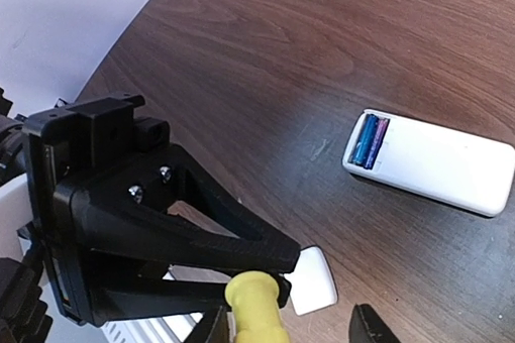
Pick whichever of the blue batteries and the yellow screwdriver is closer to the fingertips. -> the yellow screwdriver
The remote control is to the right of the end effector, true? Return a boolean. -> true
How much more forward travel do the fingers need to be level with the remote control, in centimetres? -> about 14 centimetres
